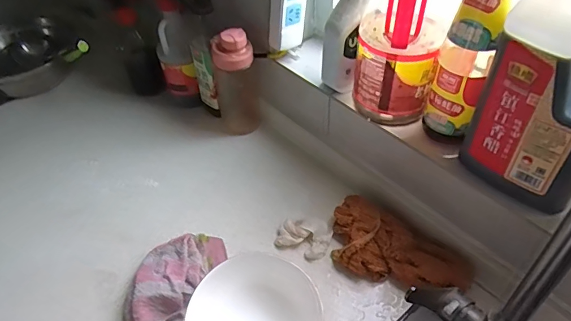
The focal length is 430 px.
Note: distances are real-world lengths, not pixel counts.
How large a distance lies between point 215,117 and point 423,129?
1.355 feet

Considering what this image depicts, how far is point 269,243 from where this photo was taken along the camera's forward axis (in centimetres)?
69.5

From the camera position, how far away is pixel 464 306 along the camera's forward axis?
1.590ft

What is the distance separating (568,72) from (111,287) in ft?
2.026

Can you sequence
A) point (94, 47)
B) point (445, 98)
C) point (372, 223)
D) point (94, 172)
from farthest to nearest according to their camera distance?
point (94, 47) → point (94, 172) → point (372, 223) → point (445, 98)

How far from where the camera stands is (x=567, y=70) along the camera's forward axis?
41.0cm

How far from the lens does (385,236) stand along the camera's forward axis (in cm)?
62.0

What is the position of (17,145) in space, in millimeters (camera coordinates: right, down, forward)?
(-572, -32, 925)

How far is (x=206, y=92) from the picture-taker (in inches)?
32.65

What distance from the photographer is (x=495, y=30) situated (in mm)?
471

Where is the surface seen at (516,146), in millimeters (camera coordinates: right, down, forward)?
(256, -15, 479)

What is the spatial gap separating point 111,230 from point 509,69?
597 mm

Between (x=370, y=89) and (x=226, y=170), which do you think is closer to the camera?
(x=370, y=89)

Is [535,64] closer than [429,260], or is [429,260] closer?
[535,64]

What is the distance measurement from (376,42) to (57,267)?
563 millimetres

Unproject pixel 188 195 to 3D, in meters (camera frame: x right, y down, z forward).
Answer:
(-0.163, 0.060, 0.730)

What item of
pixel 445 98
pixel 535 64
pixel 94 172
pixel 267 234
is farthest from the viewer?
pixel 94 172

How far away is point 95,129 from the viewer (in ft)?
3.169

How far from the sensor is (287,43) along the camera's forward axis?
2.381 feet

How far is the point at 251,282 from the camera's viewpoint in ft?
1.766

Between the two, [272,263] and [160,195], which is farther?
[160,195]

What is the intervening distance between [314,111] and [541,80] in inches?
17.00

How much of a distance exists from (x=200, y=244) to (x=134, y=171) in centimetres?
24.2
